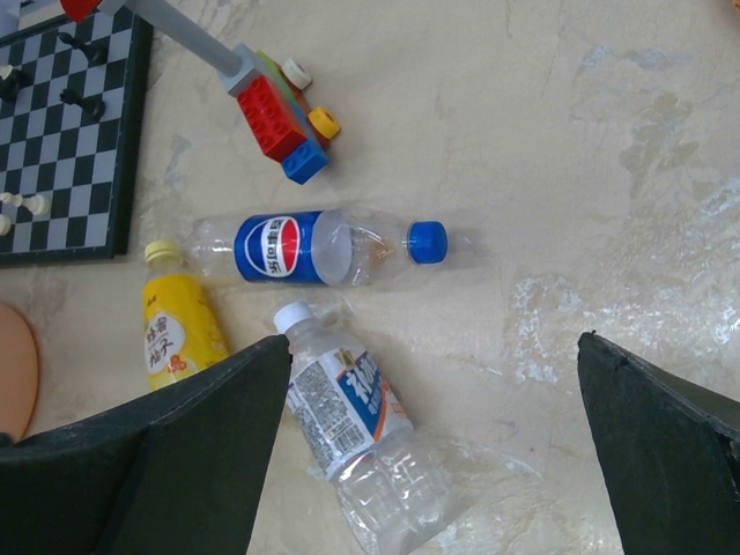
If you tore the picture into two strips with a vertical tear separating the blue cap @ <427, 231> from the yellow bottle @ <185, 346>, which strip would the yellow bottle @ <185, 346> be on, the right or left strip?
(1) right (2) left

2

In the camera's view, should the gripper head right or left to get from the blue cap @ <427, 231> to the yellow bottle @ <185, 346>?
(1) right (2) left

2

